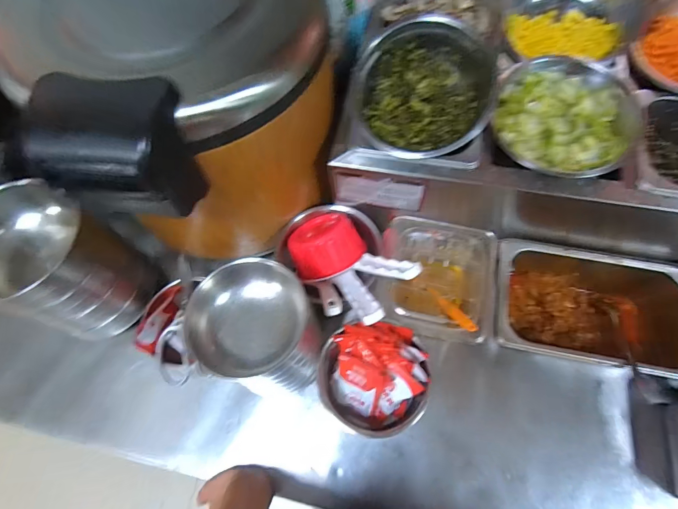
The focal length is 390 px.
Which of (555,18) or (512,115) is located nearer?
(512,115)

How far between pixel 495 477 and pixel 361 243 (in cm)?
37.7

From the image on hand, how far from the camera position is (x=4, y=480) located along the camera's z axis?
1394mm

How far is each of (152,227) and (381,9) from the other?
489 millimetres

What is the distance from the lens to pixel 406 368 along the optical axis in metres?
0.52

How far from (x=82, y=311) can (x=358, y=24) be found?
59.1 cm

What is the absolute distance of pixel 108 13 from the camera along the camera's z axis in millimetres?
517

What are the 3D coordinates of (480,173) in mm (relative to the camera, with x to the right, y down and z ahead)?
(185, -106, 504)

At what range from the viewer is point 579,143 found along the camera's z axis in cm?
49.8

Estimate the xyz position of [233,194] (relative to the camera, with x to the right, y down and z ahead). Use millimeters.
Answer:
(-140, -80, 525)

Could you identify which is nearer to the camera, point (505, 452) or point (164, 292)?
point (505, 452)

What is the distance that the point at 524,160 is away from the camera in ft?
1.64

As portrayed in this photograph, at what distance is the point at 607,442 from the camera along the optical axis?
53.6cm

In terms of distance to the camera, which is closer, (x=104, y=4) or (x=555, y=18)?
(x=104, y=4)

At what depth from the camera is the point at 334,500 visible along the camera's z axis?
1.792 feet

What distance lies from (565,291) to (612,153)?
24.3cm

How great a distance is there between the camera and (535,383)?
22.46 inches

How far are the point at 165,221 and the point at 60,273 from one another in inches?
6.27

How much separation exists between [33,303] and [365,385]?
435 millimetres

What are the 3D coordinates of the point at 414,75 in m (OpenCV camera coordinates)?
(0.104, -0.244, 0.530)

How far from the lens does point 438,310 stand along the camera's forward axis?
1.804 feet
